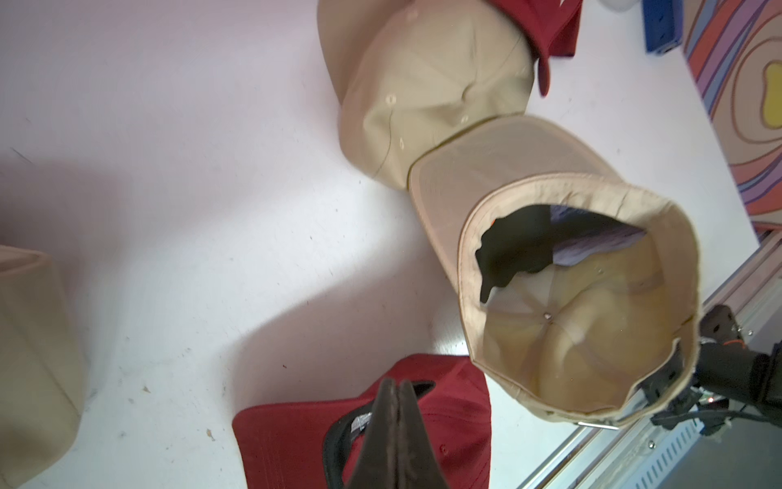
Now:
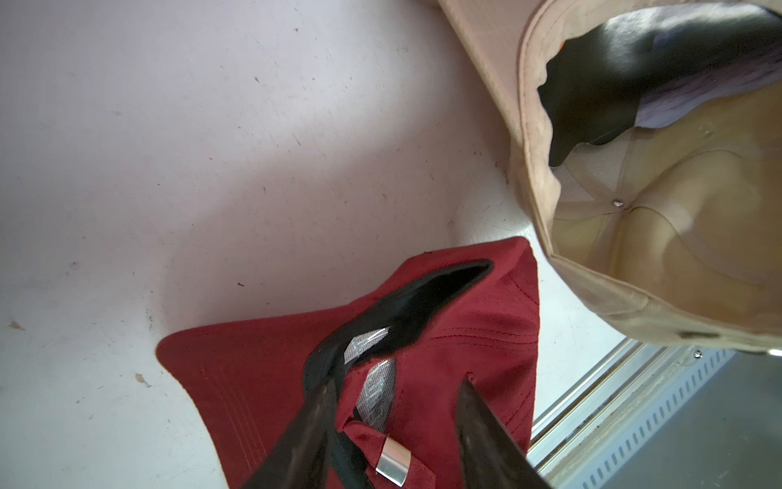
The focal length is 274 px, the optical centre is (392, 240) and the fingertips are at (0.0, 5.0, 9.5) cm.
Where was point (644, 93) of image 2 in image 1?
[554, 245]
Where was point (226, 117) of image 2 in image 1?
[290, 259]
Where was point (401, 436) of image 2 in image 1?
out of view
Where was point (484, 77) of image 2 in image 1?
[438, 255]
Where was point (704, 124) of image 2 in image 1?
[597, 266]
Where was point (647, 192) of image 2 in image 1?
[561, 311]
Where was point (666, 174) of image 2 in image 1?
[575, 298]
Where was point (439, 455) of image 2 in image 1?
out of view
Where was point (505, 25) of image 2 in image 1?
[453, 221]
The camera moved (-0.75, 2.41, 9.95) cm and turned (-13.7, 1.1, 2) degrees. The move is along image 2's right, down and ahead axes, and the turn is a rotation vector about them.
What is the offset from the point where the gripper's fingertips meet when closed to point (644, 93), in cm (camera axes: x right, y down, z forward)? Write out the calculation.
Same point in image 1: (554, 245)
Lens distortion: small
With the camera's turn undone = (554, 245) rotated by (13.7, -1.1, -2) degrees = (550, 173)
Shift in x = 550 - 644 = -94 px
Pixels from centre = 550 - 392 = 158 px
Depth = (focal length · move right - pixels from centre · move ahead) / shift = (274 · (-0.75) - 158 · 9.95) / (-94) = (-205.5 - 1572.1) / (-94) = -1777.6 / (-94) = 18.9 cm
Right of the camera ≈ 17.4 cm
Down from the camera ≈ -9.5 cm
Offset = (right, down, depth) - fingertips = (17.4, -9.5, 18.9) - (0.0, 5.0, 9.5) = (17.4, -14.5, 9.4) cm
Between the fingers? no
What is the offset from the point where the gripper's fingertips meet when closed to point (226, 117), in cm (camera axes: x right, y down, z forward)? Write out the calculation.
Same point in image 1: (290, 259)
Lens distortion: small, but non-square pixels can throw off triangulation
Depth by eye ≈ 15.4 cm
Right of the camera ≈ -9.4 cm
Down from the camera ≈ -6.5 cm
Offset = (right, down, depth) - fingertips = (-9.4, -6.5, 15.4) - (0.0, 5.0, 9.5) = (-9.4, -11.5, 5.9) cm
Between the fingers? no
